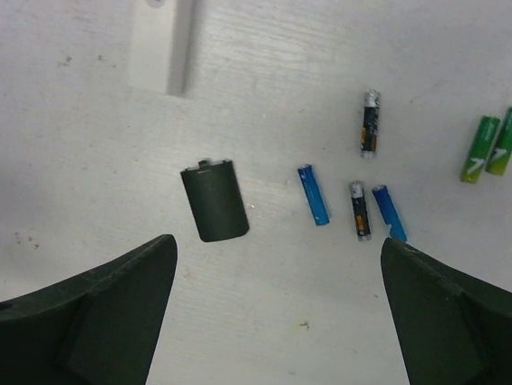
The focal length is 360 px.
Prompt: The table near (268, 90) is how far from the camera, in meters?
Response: 0.237 meters

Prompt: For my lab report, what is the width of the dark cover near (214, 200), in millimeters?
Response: 39 millimeters

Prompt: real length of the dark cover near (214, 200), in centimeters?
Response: 6.0 centimeters

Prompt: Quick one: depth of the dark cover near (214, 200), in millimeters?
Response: 258 millimeters

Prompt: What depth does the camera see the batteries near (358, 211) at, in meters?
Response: 0.245 meters

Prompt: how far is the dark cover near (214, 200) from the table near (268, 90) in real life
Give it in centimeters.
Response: 8.6 centimeters

